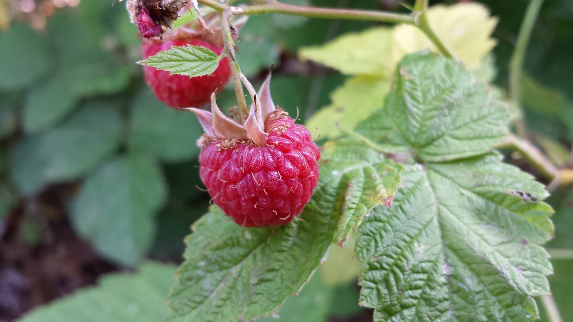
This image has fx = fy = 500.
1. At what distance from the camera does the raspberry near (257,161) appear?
70 mm, roughly.
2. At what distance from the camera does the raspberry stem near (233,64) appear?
67 mm, roughly.
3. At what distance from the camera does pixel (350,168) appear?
83 mm, roughly.
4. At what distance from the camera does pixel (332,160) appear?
85 mm, roughly.
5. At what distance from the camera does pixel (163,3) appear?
67 mm, roughly.
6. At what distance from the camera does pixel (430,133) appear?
88 mm, roughly.
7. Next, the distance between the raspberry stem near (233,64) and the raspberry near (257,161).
Somewhere around 14 mm.
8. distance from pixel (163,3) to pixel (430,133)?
Just about 50 mm.
